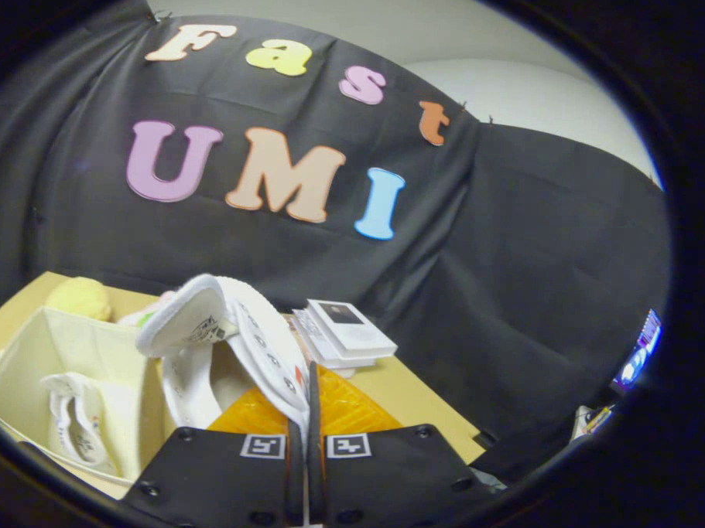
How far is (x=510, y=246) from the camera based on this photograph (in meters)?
0.95

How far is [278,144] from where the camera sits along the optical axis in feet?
2.52

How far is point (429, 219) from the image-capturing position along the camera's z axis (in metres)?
1.12

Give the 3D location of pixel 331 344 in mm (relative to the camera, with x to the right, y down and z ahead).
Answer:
(-48, 235, 618)

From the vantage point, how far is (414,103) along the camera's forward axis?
922 millimetres

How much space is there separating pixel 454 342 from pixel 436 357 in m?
0.13

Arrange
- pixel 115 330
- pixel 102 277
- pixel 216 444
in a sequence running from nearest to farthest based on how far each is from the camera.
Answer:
pixel 216 444 → pixel 115 330 → pixel 102 277

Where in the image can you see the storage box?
(39,352)

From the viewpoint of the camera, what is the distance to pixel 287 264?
95.0 cm

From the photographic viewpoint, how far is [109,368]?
0.23m

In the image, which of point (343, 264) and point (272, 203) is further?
point (343, 264)

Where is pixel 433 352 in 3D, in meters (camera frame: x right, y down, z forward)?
(0.408, 0.476, 1.117)

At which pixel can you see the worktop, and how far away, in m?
[417,402], 0.565 m

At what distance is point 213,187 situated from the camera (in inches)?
28.68

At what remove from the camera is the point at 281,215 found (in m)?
0.87

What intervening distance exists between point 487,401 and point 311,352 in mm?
845

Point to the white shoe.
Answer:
[240, 332]

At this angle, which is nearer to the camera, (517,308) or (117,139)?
(117,139)

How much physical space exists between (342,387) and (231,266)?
2.836 ft

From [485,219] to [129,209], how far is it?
4.816 feet
